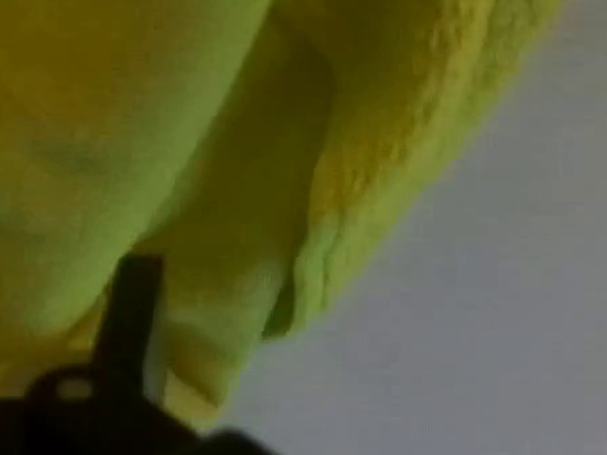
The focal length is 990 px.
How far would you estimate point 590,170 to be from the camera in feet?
0.721

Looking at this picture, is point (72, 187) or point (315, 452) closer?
point (72, 187)

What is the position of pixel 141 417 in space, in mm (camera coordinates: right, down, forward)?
(-18, 21, 110)

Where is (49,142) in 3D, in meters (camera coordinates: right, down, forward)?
(-0.046, -0.015, 0.175)

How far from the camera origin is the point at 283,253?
0.199 meters

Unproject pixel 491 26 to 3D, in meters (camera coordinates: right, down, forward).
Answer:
(0.033, -0.036, 0.174)

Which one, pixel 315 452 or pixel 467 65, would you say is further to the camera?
pixel 315 452

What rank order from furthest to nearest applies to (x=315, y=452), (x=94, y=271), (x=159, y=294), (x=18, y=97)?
(x=315, y=452)
(x=94, y=271)
(x=18, y=97)
(x=159, y=294)

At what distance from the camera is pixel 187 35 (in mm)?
164

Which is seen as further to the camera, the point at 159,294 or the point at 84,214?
the point at 84,214

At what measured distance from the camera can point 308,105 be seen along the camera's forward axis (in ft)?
0.622

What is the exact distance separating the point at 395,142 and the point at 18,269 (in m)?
0.077

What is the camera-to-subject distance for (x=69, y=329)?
204mm

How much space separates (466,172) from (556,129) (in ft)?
0.069

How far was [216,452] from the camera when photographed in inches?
3.81

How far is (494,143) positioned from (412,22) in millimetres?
52

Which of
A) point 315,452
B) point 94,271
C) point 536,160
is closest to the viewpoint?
point 94,271

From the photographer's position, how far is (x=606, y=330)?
0.826ft

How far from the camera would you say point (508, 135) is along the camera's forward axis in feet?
0.697

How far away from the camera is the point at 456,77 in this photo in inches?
6.82

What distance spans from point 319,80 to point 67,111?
0.048 meters

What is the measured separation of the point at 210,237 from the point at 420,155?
0.156 feet

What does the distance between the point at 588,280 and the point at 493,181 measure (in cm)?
4.0
